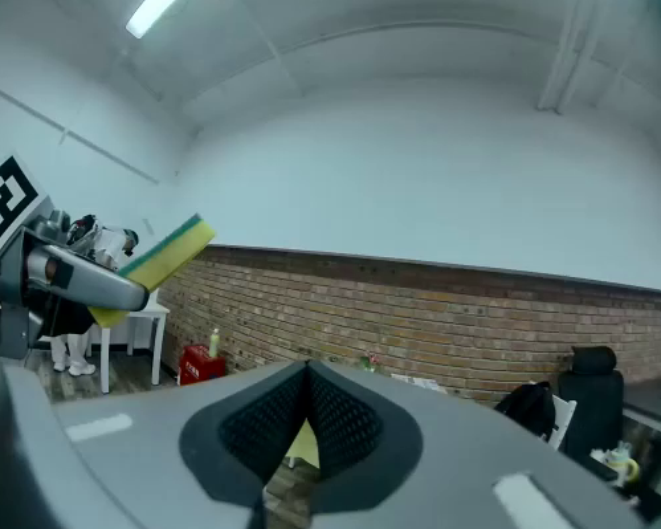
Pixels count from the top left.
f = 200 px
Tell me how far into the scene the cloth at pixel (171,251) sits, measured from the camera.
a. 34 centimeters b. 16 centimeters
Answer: b. 16 centimeters
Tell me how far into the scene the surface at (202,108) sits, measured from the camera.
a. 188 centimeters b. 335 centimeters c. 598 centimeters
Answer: a. 188 centimeters
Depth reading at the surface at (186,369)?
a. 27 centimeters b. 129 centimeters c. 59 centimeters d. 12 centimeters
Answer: b. 129 centimeters
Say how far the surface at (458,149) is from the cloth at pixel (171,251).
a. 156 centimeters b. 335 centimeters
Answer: a. 156 centimeters
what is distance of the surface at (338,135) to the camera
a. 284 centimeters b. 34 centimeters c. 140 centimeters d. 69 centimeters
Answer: c. 140 centimeters
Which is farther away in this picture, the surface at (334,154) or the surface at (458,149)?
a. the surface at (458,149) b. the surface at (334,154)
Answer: b. the surface at (334,154)
